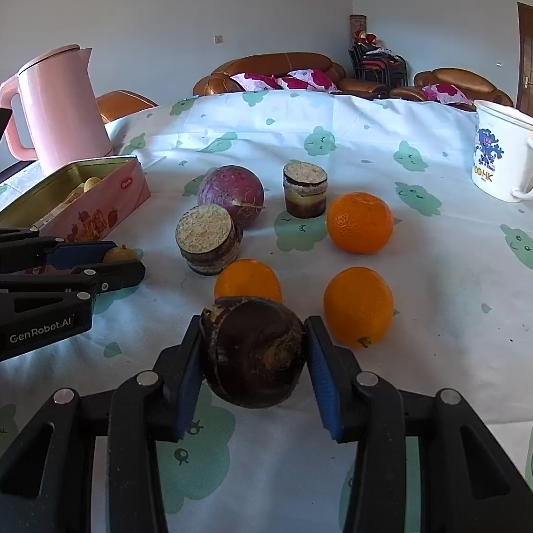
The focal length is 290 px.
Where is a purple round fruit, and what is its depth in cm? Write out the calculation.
Pixel: (233, 187)
Edges: (204, 176), (262, 207)
Span in pixels = sqrt((262 - 204)**2 + (207 - 176)**2) = 66 px
Physical span ~ 5.0 cm
Depth = focal length * physical span / span in pixels = 290 * 5.0 / 66 = 22.0 cm
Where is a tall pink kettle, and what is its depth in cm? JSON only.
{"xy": [54, 87], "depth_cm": 31.3}
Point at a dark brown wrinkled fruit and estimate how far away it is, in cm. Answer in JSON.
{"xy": [252, 339], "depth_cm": 9.4}
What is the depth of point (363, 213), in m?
0.17
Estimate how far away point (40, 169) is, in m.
0.46
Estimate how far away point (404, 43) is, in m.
2.90
